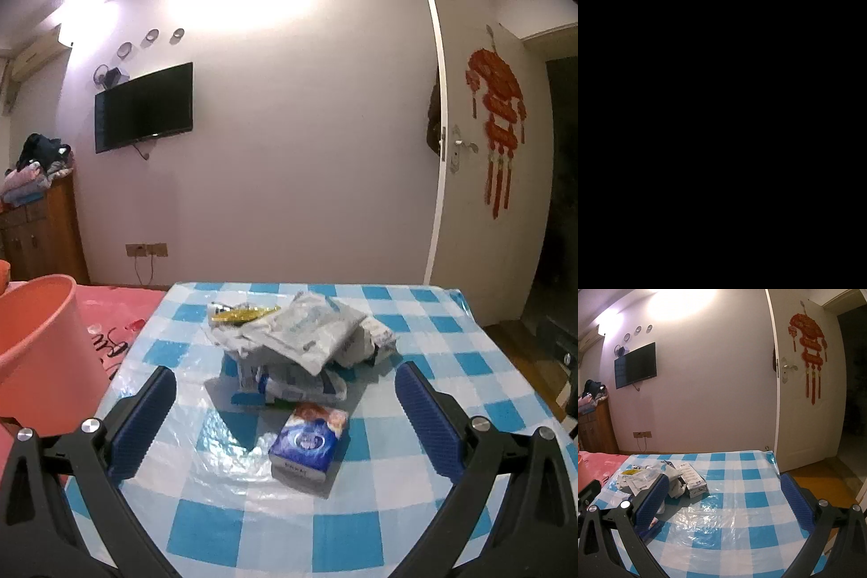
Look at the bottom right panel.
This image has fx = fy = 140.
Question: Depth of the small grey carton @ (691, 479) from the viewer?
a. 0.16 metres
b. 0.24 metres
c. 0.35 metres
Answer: c

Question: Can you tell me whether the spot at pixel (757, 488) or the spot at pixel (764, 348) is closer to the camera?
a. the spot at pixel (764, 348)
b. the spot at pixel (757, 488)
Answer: b

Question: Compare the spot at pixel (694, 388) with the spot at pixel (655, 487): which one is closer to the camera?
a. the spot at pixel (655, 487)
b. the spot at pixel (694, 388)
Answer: a

